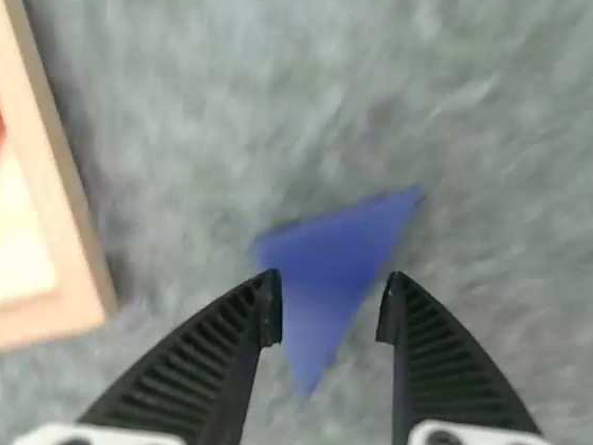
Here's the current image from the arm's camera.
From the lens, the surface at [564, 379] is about 0.143 meters away.
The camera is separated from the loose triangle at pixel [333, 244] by 0.135 meters.
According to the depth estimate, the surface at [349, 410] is 0.149 meters from the camera.
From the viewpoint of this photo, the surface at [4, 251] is 0.141 meters away.
